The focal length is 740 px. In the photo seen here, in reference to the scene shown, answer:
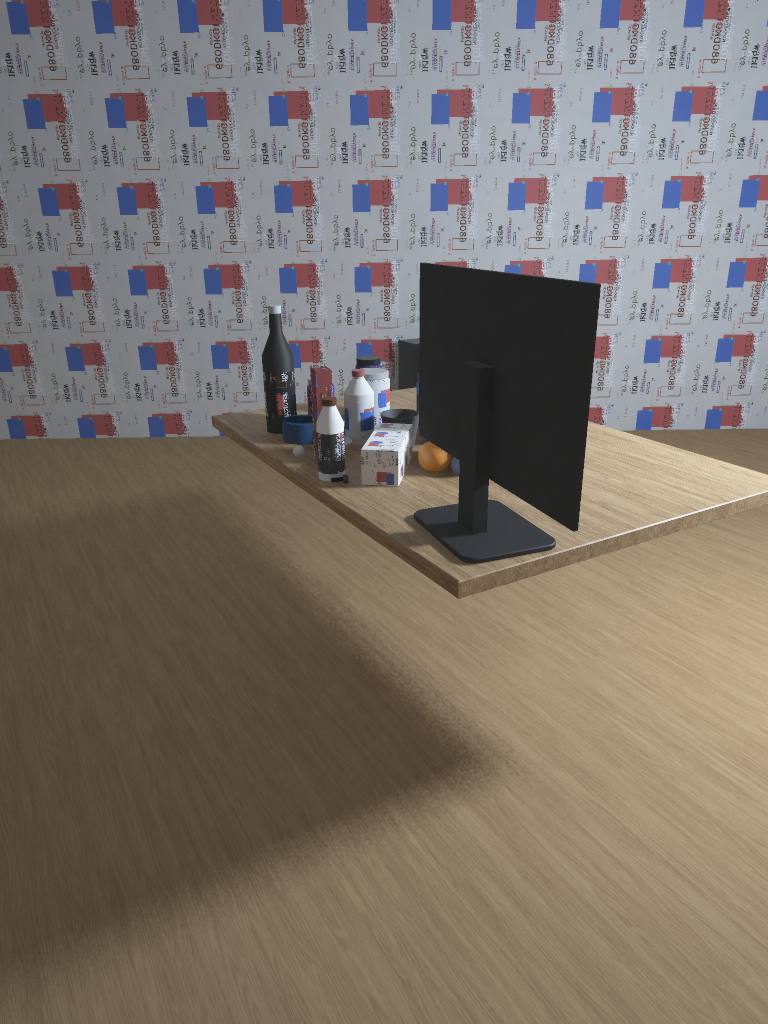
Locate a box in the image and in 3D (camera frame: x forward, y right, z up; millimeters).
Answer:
[386,454], at (1424, 5, 111)

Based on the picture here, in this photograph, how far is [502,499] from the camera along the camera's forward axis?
4.503ft

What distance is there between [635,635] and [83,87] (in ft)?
11.486

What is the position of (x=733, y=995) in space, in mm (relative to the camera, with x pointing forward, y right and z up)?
(1154, 547, -757)

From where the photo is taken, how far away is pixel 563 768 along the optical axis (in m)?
1.631

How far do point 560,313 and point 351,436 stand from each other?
836mm

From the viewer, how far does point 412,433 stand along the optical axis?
1.652 metres

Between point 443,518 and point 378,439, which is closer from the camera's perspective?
point 443,518

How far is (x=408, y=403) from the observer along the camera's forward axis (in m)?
2.087

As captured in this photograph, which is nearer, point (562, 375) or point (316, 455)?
point (562, 375)

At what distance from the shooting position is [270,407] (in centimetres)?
178.7

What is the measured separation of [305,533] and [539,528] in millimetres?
1739

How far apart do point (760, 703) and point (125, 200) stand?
3556 millimetres

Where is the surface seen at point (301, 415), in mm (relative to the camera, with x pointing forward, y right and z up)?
(1781, -199, 233)

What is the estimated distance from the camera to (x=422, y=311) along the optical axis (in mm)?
1319

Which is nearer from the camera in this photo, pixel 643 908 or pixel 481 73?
pixel 643 908

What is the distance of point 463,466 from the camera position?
1194 millimetres

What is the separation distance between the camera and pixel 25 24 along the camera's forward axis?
11.214ft
